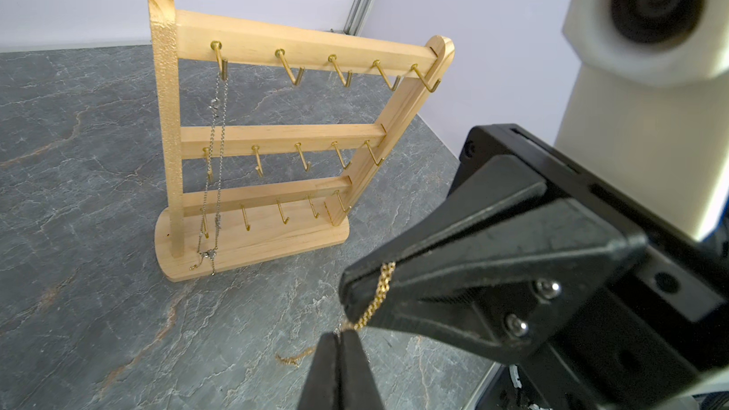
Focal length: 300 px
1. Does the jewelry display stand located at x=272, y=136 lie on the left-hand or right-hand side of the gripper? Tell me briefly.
Left for the jewelry display stand located at x=272, y=136.
